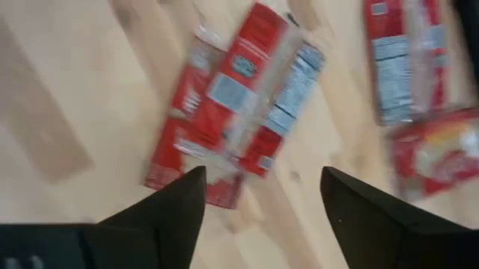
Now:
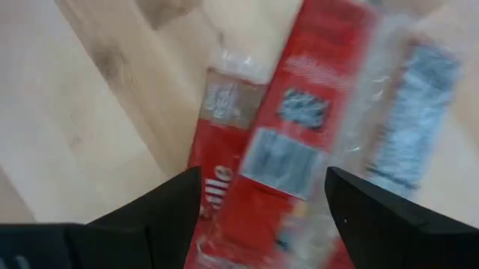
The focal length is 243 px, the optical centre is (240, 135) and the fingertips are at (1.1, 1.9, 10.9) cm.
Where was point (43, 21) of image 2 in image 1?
out of view
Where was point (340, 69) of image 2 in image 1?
[265, 49]
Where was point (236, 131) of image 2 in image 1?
[206, 72]
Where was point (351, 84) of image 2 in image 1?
[270, 58]
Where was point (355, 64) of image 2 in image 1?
[273, 48]
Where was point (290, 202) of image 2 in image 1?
[231, 114]
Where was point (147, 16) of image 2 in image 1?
out of view
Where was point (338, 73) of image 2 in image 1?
[264, 51]
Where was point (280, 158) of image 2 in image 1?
[229, 90]
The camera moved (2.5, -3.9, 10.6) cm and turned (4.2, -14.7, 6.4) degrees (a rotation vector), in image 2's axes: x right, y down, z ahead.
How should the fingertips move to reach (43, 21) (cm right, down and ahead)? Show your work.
Same point in image 1: out of view, so can't triangulate
Estimated depth ≈ 15.3 cm
Right of the camera ≈ -12.5 cm
Down from the camera ≈ -7.3 cm
From the fingertips = (right, down, depth) − fingertips = (-12.5, -7.3, 15.3) − (1.1, 1.9, 10.9) = (-13.6, -9.2, 4.4) cm
Between the fingers? no
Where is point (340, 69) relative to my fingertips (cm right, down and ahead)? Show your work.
Same point in image 1: (265, 49)
Lens distortion: small
With the camera's turn undone = (265, 49) rotated by (-4.2, 14.7, -6.4) degrees = (320, 59)
Parallax in x = 320 − 340 = -20 px
Pixels from centre = 320 − 240 = 80 px
Depth = (focal length × move right − pixels from centre × move ahead) ÷ parallax = (243 × 2.5 − 80 × 10.6) ÷ (-20) = (607.5 − 848) ÷ (-20) = -240.5 ÷ (-20) = 12.0 cm
Right of the camera = (x − centre x) × depth ÷ focal length = (340 − 240) × 12.0 ÷ 243 = 4.9 cm
Down from the camera = (y − centre y) × depth ÷ focal length = (69 − 135) × 12.0 ÷ 243 = -3.3 cm
From the fingertips = (right, down, depth) − fingertips = (4.9, -3.3, 12.0) − (1.1, 1.9, 10.9) = (3.8, -5.2, 1.1) cm
Between the fingers? no
